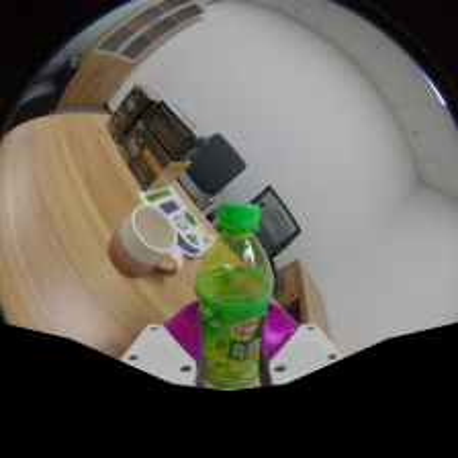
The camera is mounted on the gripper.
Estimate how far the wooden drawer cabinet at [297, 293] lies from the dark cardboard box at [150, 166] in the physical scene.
1.014 m

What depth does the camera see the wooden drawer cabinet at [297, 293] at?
0.981 m

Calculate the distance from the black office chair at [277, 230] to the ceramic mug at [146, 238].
0.964 m

